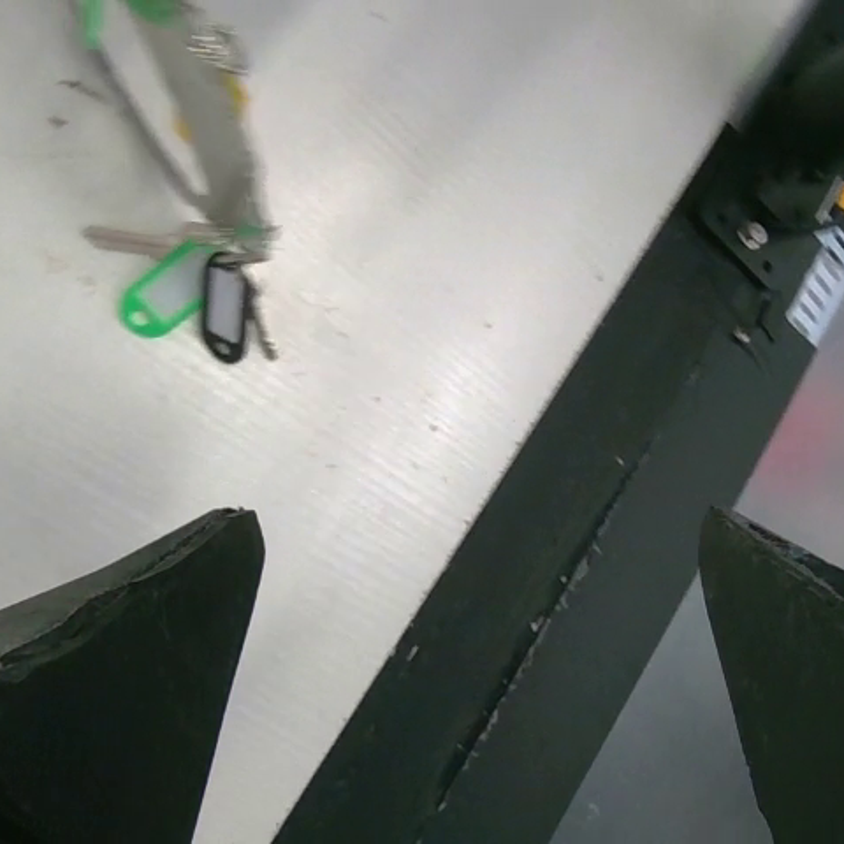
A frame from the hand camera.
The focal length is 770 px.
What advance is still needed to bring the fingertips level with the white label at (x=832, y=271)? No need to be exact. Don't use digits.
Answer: twenty-eight centimetres
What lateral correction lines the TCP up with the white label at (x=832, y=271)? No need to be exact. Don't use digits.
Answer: right by twenty-one centimetres
